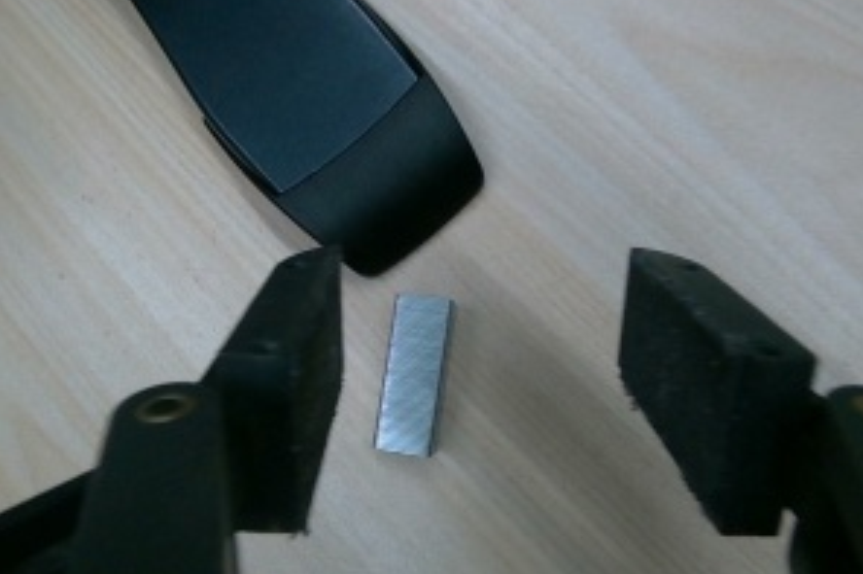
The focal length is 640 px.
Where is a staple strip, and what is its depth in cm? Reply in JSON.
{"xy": [415, 374], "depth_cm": 13.6}
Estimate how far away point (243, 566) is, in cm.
14.3
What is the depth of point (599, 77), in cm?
15.5
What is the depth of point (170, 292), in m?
0.161
